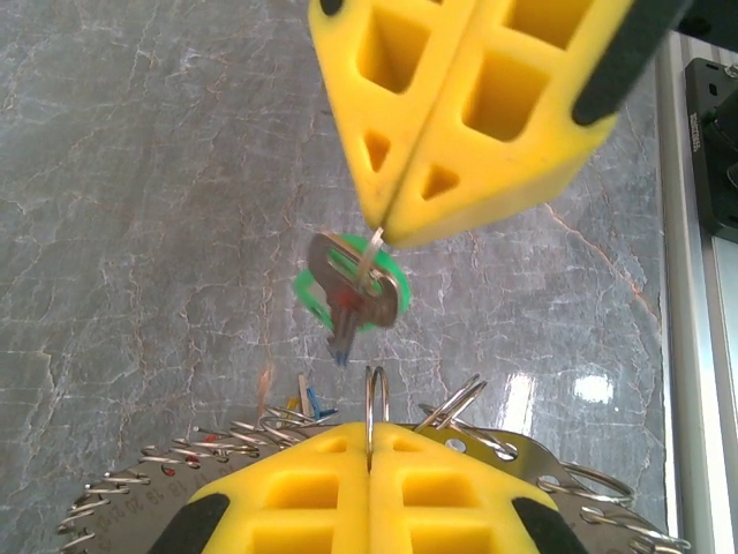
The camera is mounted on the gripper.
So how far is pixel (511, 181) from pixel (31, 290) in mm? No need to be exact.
Straight line: 227 millimetres.
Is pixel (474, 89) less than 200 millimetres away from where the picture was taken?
yes
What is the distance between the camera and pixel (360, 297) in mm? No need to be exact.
Its depth is about 95 millimetres.
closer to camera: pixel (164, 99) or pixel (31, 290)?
Going with pixel (31, 290).
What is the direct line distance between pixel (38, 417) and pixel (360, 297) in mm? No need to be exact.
Straight line: 167 millimetres.
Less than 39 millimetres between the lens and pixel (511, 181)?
no
